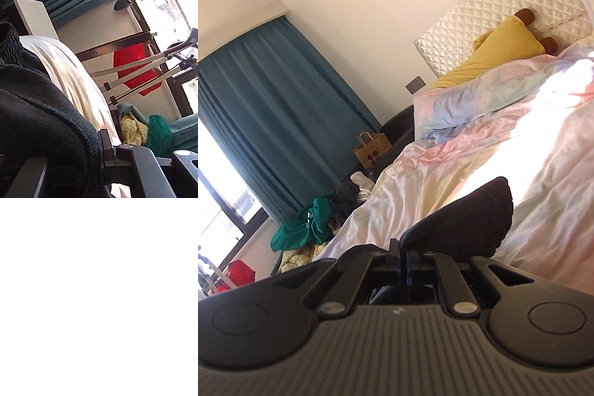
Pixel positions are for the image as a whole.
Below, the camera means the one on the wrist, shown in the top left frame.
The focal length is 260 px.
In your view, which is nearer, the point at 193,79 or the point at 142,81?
the point at 142,81

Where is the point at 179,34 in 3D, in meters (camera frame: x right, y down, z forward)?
(0.685, -0.529, 2.096)

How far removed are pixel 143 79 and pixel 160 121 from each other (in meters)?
0.416

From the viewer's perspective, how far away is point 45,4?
1899mm

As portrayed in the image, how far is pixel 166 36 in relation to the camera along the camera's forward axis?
2118mm

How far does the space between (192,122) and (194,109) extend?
0.217 metres

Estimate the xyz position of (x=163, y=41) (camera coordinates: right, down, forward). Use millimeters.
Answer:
(545, -476, 2130)

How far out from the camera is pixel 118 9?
193.7cm

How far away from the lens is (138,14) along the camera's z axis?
6.486 feet

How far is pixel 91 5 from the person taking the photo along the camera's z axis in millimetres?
1896

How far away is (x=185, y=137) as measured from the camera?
6.638 feet

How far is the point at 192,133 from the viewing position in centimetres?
200.3

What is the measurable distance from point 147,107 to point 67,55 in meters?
1.379

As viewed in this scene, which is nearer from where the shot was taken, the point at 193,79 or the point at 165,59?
the point at 165,59

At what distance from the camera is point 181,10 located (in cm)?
204.9

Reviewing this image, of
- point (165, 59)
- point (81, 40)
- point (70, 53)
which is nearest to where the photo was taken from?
point (70, 53)

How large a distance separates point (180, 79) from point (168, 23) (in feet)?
1.560

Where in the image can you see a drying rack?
(158, 66)
